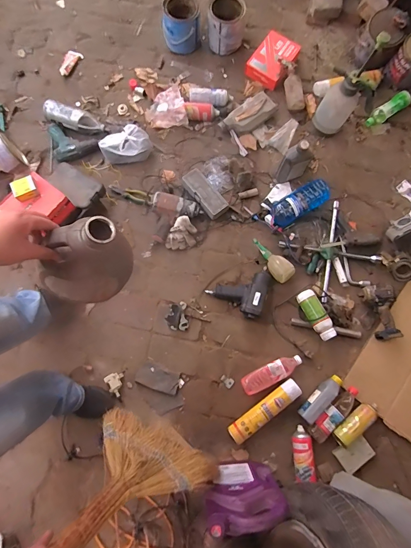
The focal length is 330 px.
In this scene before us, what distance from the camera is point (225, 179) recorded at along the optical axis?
131.4 centimetres

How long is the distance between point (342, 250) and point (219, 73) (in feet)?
3.089

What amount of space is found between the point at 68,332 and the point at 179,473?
0.651 m

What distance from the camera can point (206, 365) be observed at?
116.7 centimetres

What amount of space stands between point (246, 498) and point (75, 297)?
2.273ft

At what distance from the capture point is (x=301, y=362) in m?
1.125

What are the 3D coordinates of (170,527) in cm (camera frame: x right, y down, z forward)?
(-11.8, 85.4, 110.1)

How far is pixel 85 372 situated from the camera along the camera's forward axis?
3.857 ft

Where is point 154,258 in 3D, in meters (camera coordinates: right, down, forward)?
(-0.197, -0.061, 1.261)

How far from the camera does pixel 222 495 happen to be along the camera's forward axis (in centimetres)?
88.2

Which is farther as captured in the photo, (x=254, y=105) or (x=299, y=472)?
(x=254, y=105)

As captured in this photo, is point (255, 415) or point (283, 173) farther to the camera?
point (283, 173)

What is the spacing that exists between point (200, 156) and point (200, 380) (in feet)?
2.885

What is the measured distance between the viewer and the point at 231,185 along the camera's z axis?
4.289 ft

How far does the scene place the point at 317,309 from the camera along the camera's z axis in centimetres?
112.4

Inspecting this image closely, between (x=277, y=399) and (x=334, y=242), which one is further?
(x=334, y=242)

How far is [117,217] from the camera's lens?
127.2 cm

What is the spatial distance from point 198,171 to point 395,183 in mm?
788

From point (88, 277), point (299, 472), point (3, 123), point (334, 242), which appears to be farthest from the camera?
point (3, 123)

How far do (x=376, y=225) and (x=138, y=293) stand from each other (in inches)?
36.93

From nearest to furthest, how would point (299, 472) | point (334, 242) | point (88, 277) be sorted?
point (88, 277) < point (299, 472) < point (334, 242)

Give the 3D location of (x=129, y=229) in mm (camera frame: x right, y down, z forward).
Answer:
(-295, -173, 1276)

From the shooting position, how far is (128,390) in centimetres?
115.9
